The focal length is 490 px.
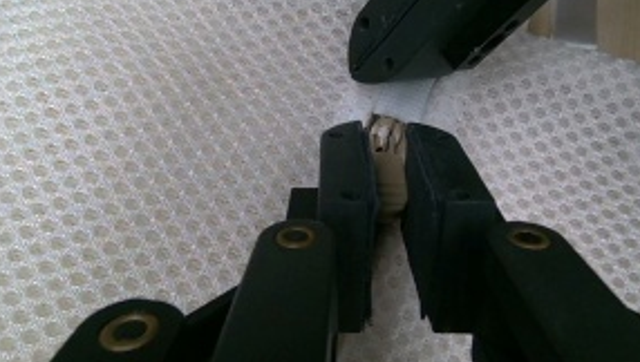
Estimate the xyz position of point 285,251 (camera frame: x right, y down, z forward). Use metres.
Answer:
(-0.004, 0.009, 0.064)

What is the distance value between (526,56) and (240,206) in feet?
0.270

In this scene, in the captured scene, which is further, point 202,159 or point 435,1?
point 202,159

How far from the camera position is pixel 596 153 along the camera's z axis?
116 millimetres

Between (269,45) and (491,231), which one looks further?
(269,45)

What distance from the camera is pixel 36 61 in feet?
0.398

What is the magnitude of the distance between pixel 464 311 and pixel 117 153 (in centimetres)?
8.6

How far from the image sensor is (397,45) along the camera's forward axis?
0.322ft

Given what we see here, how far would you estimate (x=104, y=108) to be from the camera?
11.9cm

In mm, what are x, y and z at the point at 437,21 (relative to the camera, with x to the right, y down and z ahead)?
(22, -30, 90)

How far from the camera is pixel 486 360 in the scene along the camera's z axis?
6.6cm

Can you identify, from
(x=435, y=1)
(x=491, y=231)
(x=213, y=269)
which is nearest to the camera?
(x=491, y=231)

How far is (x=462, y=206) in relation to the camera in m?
0.064

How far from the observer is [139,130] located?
0.385 ft

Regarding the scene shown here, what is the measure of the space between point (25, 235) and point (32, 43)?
0.156 feet

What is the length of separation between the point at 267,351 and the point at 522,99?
0.320ft

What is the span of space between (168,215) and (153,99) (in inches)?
1.20

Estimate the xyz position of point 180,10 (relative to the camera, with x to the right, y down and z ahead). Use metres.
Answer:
(-0.036, -0.045, 0.128)

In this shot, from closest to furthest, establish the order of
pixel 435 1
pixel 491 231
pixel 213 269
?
pixel 491 231
pixel 435 1
pixel 213 269

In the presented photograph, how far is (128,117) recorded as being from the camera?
0.119 m

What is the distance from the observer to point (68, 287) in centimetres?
10.8

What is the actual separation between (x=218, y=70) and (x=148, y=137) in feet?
0.079

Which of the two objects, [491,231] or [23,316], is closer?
[491,231]
